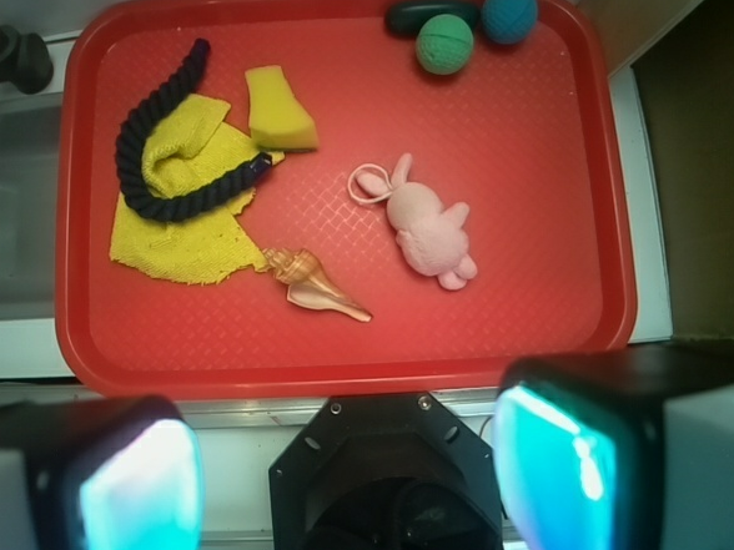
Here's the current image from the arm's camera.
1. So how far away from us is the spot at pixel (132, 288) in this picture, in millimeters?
Around 286 mm.
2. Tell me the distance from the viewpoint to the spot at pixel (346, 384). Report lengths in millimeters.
Around 274 mm.
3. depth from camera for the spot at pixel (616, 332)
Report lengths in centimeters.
Around 29.2 cm.
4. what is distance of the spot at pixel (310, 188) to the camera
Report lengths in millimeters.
Around 299 mm.
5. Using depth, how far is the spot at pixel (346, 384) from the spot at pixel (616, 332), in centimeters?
Around 19.5 cm.
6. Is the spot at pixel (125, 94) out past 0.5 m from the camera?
Nope.
